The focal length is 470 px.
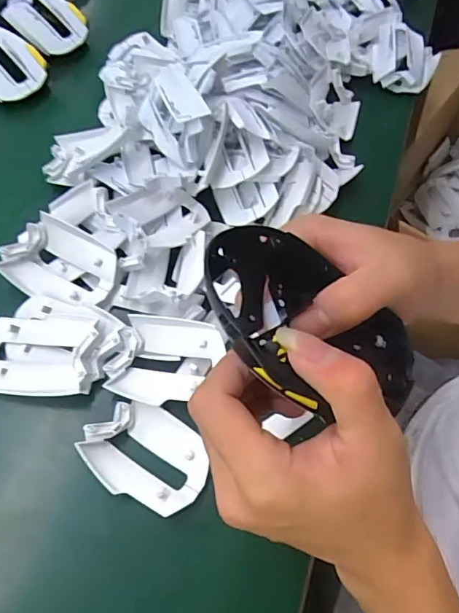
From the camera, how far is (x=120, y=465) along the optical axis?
30.9 centimetres

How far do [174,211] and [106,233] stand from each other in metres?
0.058

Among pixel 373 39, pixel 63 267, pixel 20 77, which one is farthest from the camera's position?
pixel 373 39

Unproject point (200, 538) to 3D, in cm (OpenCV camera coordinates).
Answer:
(-1.8, 14.7, 30.3)

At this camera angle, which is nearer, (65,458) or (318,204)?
(65,458)

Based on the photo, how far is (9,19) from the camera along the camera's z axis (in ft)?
1.582

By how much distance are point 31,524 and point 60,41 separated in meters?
0.451

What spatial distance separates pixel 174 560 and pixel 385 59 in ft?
1.676

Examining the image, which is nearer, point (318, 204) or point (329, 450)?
point (329, 450)

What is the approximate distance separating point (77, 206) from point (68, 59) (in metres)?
0.220

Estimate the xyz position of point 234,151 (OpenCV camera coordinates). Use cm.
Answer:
(0.5, -13.2, 40.0)

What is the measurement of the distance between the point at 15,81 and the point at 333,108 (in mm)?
311

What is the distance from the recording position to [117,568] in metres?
0.294

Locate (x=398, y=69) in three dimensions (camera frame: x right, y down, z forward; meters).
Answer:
(0.181, -0.254, 0.502)

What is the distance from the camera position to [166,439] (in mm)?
327

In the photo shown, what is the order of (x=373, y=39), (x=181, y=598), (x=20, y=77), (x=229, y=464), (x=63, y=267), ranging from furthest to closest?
(x=373, y=39)
(x=20, y=77)
(x=63, y=267)
(x=181, y=598)
(x=229, y=464)

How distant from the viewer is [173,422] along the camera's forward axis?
329 mm

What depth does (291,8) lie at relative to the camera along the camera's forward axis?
495mm

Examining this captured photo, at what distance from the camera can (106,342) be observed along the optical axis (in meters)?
0.335

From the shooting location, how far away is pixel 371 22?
0.522 m

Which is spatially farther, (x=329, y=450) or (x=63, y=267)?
(x=63, y=267)

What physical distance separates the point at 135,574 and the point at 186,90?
0.349 metres

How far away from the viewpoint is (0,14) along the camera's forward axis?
19.27 inches
